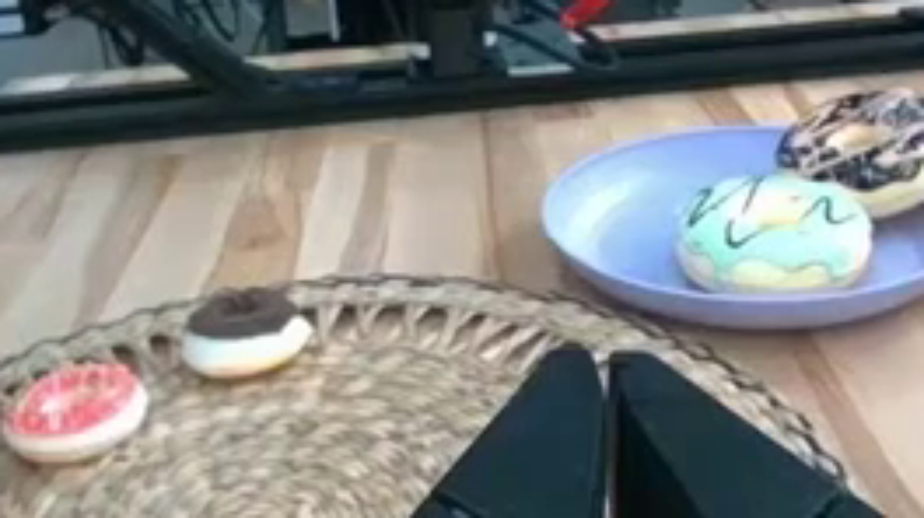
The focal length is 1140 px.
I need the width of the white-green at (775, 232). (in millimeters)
~80 millimeters.
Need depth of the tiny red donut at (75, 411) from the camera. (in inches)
~15.9 inches.
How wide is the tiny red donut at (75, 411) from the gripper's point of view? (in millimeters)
~50 millimeters.
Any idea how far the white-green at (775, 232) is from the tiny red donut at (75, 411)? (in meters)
~0.279 meters.
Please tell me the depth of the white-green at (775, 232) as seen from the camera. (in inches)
~18.5 inches.
